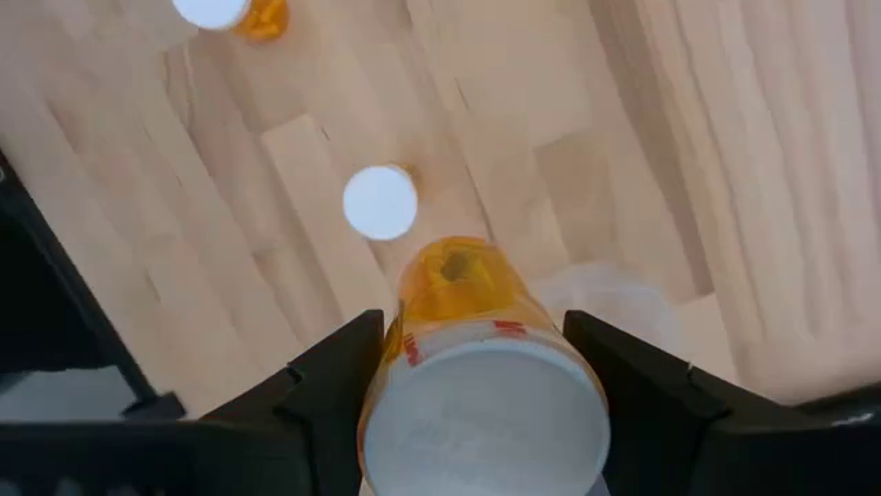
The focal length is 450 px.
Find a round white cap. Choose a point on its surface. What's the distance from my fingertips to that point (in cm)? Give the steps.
Where the fingertips would meet: at (480, 327), depth: about 10.9 cm
Round white cap: at (487, 426), depth: about 7.7 cm
Forward = object depth - fingertip depth = 7.7 - 10.9 = -3.2 cm
Right of the fingertips: about -0.2 cm
Down from the fingertips: about 1.2 cm
Distance = sqrt(forward^2 + right^2 + down^2) = sqrt((-3.2)^2 + (-0.2)^2 + 1.2^2) = 3.4 cm
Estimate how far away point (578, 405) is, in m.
0.08
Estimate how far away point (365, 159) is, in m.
0.33
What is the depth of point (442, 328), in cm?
8.0
